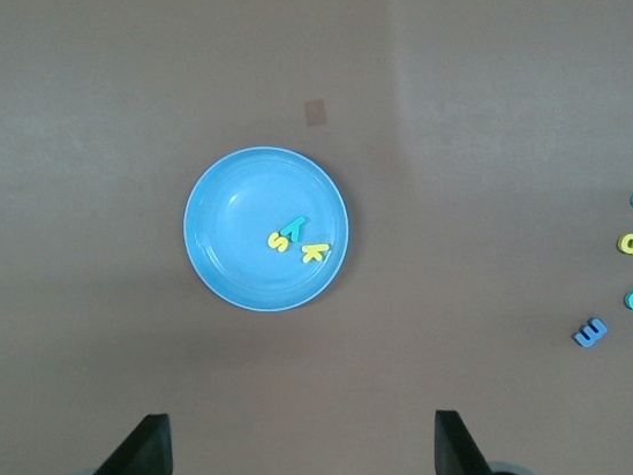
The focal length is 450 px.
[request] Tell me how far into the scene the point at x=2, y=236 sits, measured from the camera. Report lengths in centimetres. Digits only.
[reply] 58.0
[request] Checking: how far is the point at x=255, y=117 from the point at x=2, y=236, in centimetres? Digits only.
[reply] 35.8
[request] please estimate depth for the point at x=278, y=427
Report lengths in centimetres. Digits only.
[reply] 58.5
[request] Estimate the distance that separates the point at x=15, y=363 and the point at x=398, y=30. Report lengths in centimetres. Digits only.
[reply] 64.7
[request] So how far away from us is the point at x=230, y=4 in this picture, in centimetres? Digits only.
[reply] 53.5
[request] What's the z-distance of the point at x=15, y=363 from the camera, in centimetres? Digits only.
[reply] 59.7
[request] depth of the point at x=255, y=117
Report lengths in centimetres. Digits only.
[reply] 54.7
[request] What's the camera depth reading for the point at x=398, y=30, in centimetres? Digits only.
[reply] 52.6
